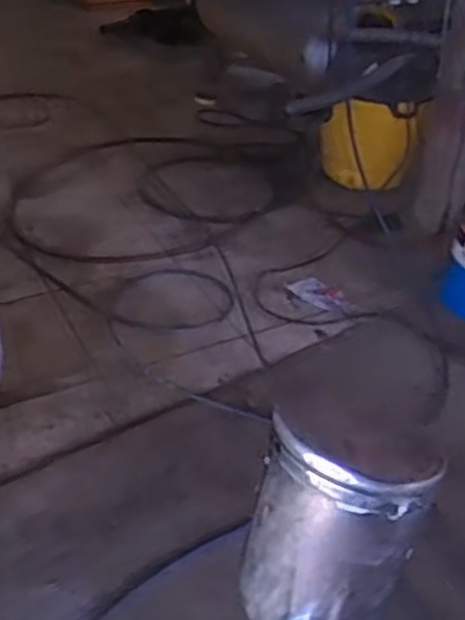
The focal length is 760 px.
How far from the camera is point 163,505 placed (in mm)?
1212

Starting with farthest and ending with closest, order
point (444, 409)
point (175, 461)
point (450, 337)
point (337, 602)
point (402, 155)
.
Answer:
1. point (402, 155)
2. point (450, 337)
3. point (444, 409)
4. point (175, 461)
5. point (337, 602)

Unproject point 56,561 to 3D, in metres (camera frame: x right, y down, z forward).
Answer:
(-0.255, 0.359, 1.129)

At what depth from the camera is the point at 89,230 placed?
1.889 m

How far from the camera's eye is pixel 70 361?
145.1cm

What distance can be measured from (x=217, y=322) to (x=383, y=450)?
0.433m

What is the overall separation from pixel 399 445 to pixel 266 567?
3.518 ft

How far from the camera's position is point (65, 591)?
3.590 feet

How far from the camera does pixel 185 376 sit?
1465 millimetres

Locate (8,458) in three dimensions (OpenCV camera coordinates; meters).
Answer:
(-0.365, 0.239, 1.249)

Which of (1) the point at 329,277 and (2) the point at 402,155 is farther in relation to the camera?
(2) the point at 402,155

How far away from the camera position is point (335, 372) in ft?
4.838

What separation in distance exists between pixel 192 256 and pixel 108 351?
45.0cm

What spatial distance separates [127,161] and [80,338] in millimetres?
847

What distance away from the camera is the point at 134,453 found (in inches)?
50.71

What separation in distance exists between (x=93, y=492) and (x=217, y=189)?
1.113m

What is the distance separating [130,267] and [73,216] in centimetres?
25.6

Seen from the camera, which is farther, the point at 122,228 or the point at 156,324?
the point at 122,228

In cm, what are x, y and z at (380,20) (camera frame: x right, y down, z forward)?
(43.3, -84.5, 215.0)

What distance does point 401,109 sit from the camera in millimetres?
1992

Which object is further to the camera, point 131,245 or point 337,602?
point 131,245

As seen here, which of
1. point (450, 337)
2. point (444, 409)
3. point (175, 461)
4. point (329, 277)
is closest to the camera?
point (175, 461)

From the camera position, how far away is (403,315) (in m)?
1.636
